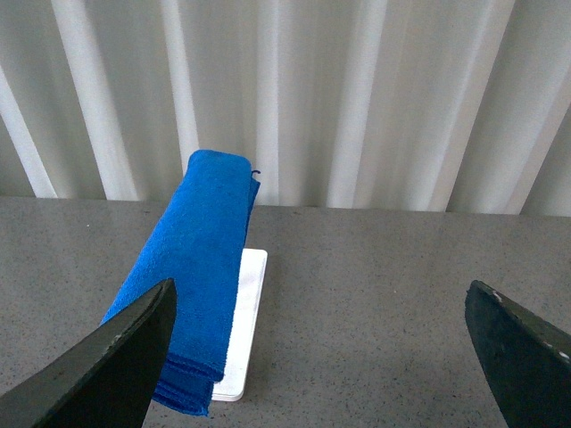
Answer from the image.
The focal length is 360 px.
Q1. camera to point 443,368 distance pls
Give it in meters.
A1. 0.40 m.

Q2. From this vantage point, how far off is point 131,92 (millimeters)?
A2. 603 mm.

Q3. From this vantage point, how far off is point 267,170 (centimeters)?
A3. 66 cm.

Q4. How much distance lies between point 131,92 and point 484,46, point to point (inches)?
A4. 22 in.

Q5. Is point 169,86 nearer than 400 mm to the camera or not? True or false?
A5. False.

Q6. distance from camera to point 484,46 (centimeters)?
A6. 53 cm.

